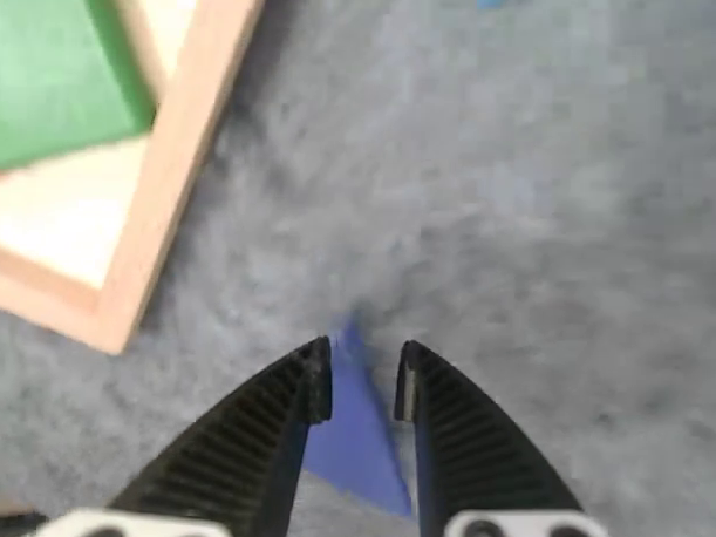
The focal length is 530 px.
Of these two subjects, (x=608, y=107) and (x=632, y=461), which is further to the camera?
(x=632, y=461)

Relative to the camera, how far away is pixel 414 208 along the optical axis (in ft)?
0.410

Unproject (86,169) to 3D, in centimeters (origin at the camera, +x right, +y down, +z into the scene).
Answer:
(-6.0, -2.2, 11.9)

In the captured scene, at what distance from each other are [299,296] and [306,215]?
0.022m

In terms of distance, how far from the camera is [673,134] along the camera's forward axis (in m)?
0.116

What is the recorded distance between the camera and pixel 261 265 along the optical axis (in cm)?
13.3

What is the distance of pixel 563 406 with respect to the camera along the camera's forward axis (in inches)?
5.91

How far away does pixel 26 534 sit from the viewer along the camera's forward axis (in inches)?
6.96

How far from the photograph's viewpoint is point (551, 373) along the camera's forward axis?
145mm

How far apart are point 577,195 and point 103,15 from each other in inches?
4.18

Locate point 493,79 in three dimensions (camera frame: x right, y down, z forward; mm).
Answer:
(28, -40, 112)

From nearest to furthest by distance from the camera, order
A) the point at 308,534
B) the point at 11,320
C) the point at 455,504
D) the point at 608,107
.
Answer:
the point at 455,504 → the point at 608,107 → the point at 11,320 → the point at 308,534

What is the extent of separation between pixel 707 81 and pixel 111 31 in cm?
12.1

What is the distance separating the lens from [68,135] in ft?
0.361

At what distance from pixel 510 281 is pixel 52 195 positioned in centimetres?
11.0

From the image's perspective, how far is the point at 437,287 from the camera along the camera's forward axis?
0.134 meters

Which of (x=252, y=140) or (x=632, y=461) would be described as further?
(x=632, y=461)

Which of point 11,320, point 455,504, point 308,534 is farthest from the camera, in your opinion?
point 308,534

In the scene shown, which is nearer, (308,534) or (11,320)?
(11,320)

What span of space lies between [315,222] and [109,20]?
5.8cm

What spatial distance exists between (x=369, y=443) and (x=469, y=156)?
0.283 feet

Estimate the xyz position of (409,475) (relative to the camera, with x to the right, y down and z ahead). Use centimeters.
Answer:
(1.6, 6.3, 16.3)

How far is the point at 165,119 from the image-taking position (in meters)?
0.107
